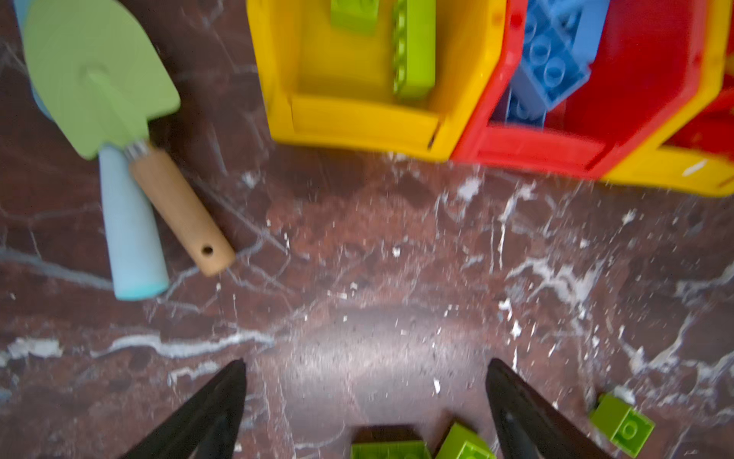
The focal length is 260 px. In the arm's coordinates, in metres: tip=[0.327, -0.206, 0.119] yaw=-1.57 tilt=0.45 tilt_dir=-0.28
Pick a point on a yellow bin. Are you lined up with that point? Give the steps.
Yellow bin: at (325, 69)
Where the gripper would land: (344, 292)
Gap right in the image ≈ -0.014 m
Gap up in the image ≈ 0.157 m
Image right, in the arm's axes = (cos(yaw), sin(yaw)) = (cos(-1.57), sin(-1.57)) = (0.001, -1.000)
Image up, in the arm's axes = (-sin(yaw), cos(yaw)) = (1.000, 0.001)
Move = gap right · image right + gap up · image up = -0.014 · (0.001, -1.000) + 0.157 · (1.000, 0.001) = (0.157, 0.014) m
New position = tip + move = (0.327, -0.206) + (0.157, 0.014) = (0.484, -0.192) m
Length of the move = √(0.157² + 0.014²) = 0.158 m
Lined up (within 0.02 m)? 0.158 ≥ 0.02, so no
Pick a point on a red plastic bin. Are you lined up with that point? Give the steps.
Red plastic bin: at (646, 69)
Where the gripper would land: (344, 292)
Gap right in the image ≈ 0.184 m
Gap up in the image ≈ 0.141 m
Image right, in the arm's axes = (cos(yaw), sin(yaw)) = (cos(-1.57), sin(-1.57)) = (0.001, -1.000)
Image up, in the arm's axes = (-sin(yaw), cos(yaw)) = (1.000, 0.001)
Move = gap right · image right + gap up · image up = 0.184 · (0.001, -1.000) + 0.141 · (1.000, 0.001) = (0.141, -0.184) m
New position = tip + move = (0.327, -0.206) + (0.141, -0.184) = (0.468, -0.390) m
Length of the move = √(0.141² + (-0.184)²) = 0.232 m
Lined up (within 0.02 m)? 0.232 ≥ 0.02, so no
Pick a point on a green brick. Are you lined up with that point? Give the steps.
Green brick: at (628, 427)
Where the gripper would land: (344, 292)
Gap right in the image ≈ 0.247 m
Gap up in the image ≈ -0.117 m
Image right, in the arm's axes = (cos(yaw), sin(yaw)) = (cos(-1.57), sin(-1.57)) = (0.001, -1.000)
Image up, in the arm's axes = (-sin(yaw), cos(yaw)) = (1.000, 0.001)
Move = gap right · image right + gap up · image up = 0.247 · (0.001, -1.000) + (-0.117) · (1.000, 0.001) = (-0.117, -0.247) m
New position = tip + move = (0.327, -0.206) + (-0.117, -0.247) = (0.210, -0.453) m
Length of the move = √((-0.117)² + (-0.247)²) = 0.273 m
Lined up (within 0.02 m)? 0.273 ≥ 0.02, so no
